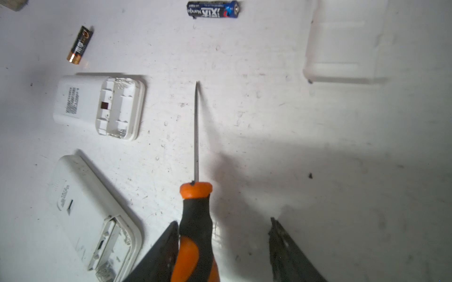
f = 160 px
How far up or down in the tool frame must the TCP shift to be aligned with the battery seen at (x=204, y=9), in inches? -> You'd move 4.5 inches up.
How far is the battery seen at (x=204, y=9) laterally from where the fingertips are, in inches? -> 0.5 inches to the left or so.
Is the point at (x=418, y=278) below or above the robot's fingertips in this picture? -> In the picture, the point at (x=418, y=278) is below the robot's fingertips.
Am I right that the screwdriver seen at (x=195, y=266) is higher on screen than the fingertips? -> No.
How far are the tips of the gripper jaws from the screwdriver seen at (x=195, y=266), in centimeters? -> It measures 2.5 centimeters.
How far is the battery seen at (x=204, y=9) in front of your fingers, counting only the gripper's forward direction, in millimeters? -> Still 86 millimeters.
